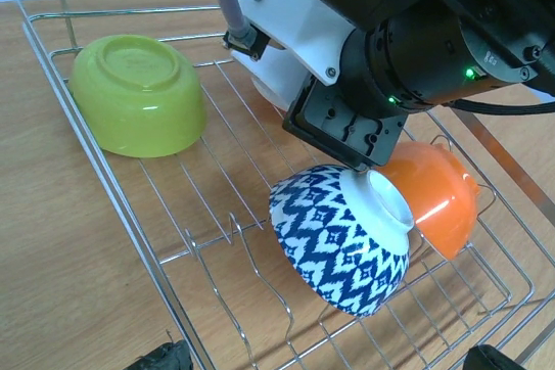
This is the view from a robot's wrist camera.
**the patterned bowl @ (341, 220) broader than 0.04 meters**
Yes

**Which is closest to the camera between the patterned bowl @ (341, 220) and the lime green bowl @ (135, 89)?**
The patterned bowl

